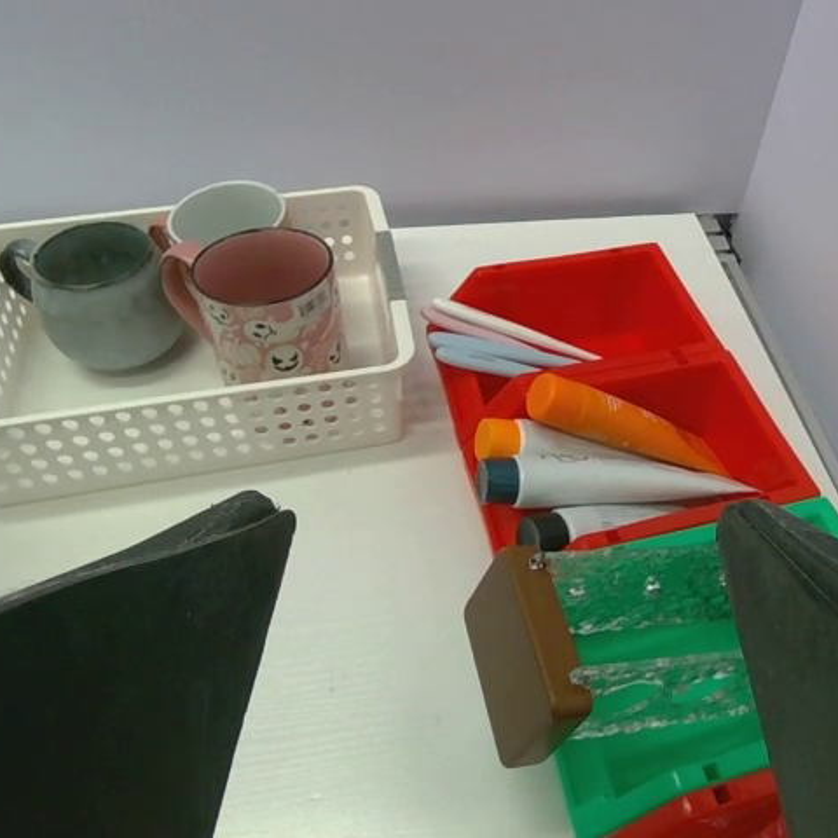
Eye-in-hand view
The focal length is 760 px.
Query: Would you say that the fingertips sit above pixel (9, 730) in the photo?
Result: Yes.
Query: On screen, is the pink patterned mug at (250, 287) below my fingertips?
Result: No.
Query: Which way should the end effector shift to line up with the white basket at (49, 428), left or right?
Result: It's left for the white basket at (49, 428).
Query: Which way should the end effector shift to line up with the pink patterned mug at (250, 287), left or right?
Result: It's left for the pink patterned mug at (250, 287).
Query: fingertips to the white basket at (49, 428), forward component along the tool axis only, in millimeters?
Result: 190 millimeters forward.
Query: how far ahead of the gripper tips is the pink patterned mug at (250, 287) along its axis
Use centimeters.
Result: 26.9 centimeters more.
